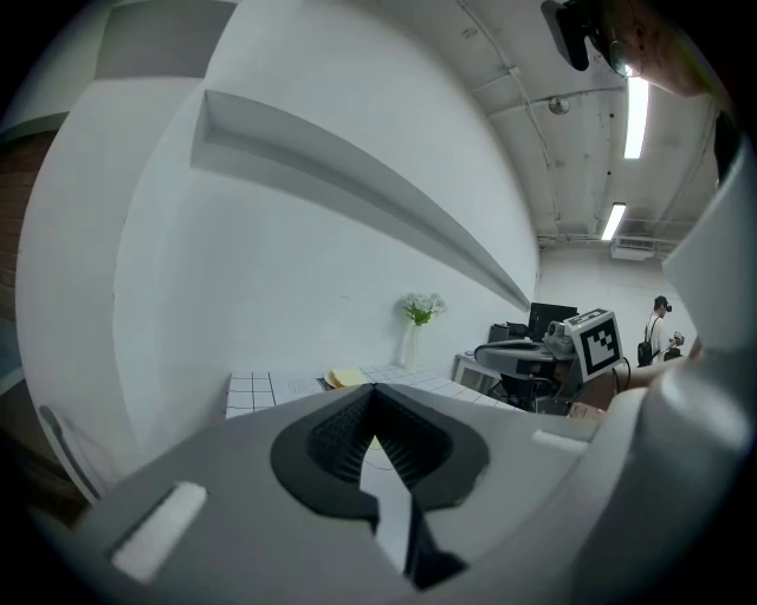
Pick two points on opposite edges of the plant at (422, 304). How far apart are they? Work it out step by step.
True size ≈ 15.7 cm
Endpoints: (407, 314), (437, 295)
Size in pixels = sqrt((437 - 407)^2 + (314 - 295)^2) = 36 px
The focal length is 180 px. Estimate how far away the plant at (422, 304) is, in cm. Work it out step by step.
Depth = focal length * true size / size in pixels = 180 * 15.7 / 36 = 78.5 cm
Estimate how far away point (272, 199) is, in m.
0.45
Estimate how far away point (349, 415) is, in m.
0.08
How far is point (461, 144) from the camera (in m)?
0.78
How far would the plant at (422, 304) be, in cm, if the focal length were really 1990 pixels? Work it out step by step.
Depth = focal length * true size / size in pixels = 1990 * 15.7 / 36 = 867.9 cm
